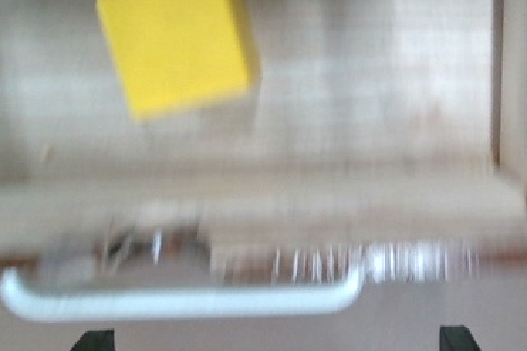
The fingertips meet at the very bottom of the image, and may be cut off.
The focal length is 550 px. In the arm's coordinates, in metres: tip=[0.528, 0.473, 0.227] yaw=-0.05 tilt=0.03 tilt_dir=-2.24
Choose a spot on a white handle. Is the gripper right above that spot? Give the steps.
White handle: at (181, 294)
Spot straight below the gripper: (287, 276)
Error right in the image ≈ -0.052 m
Error up in the image ≈ -0.025 m
Image right, in the arm's axes = (cos(yaw), sin(yaw)) = (cos(-0.05), sin(-0.05)) = (0.999, -0.050)
Image up, in the arm's axes = (-sin(yaw), cos(yaw)) = (0.050, 0.999)
Move = error right × image right + error up × image up = -0.052 × (0.999, -0.050) + (-0.025) × (0.050, 0.999) = (-0.053, -0.022) m
Goal = tip + move = (0.528, 0.473) + (-0.053, -0.022) = (0.475, 0.451) m
Distance to move = √((-0.053)² + (-0.022)²) = 0.057 m
Lined up (within 0.02 m)? 0.057 ≥ 0.02, so no
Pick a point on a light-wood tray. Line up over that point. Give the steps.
Light-wood tray: at (411, 66)
Spot straight below the gripper: (287, 276)
Error right in the image ≈ 0.056 m
Error up in the image ≈ 0.079 m
Image right, in the arm's axes = (cos(yaw), sin(yaw)) = (cos(-0.05), sin(-0.05)) = (0.999, -0.050)
Image up, in the arm's axes = (-sin(yaw), cos(yaw)) = (0.050, 0.999)
Move = error right × image right + error up × image up = 0.056 × (0.999, -0.050) + 0.079 × (0.050, 0.999) = (0.060, 0.076) m
Goal = tip + move = (0.528, 0.473) + (0.060, 0.076) = (0.588, 0.549) m
Distance to move = √(0.060² + 0.076²) = 0.097 m
Lined up already (within 0.02 m)? 0.097 ≥ 0.02, so no
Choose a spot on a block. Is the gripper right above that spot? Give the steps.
Block: at (176, 36)
Spot straight below the gripper: (287, 276)
Error right in the image ≈ -0.041 m
Error up in the image ≈ 0.091 m
Image right, in the arm's axes = (cos(yaw), sin(yaw)) = (cos(-0.05), sin(-0.05)) = (0.999, -0.050)
Image up, in the arm's axes = (-sin(yaw), cos(yaw)) = (0.050, 0.999)
Move = error right × image right + error up × image up = -0.041 × (0.999, -0.050) + 0.091 × (0.050, 0.999) = (-0.036, 0.093) m
Goal = tip + move = (0.528, 0.473) + (-0.036, 0.093) = (0.492, 0.566) m
Distance to move = √((-0.036)² + 0.093²) = 0.100 m
Lined up (within 0.02 m)? 0.100 ≥ 0.02, so no
